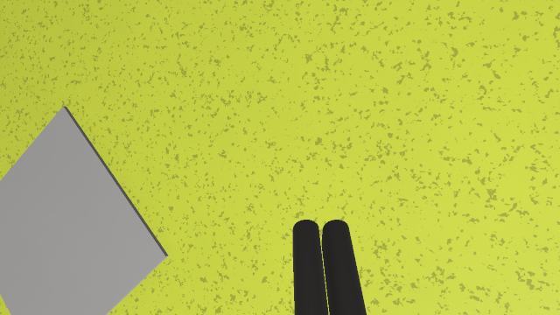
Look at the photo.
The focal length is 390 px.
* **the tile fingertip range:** 13.7 cm
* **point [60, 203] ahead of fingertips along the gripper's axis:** 6.9 cm
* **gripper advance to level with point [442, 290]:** 1.1 cm
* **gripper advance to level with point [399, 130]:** 4.7 cm
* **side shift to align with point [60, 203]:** left: 11.6 cm
